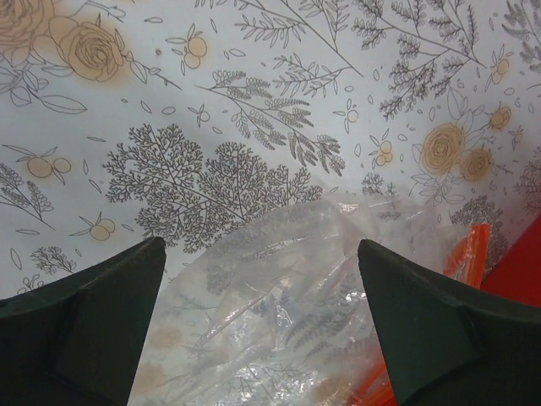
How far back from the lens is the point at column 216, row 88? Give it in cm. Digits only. 18.8
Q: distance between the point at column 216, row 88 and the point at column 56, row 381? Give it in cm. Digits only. 15.7
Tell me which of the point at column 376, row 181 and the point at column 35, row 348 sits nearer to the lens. point at column 35, row 348
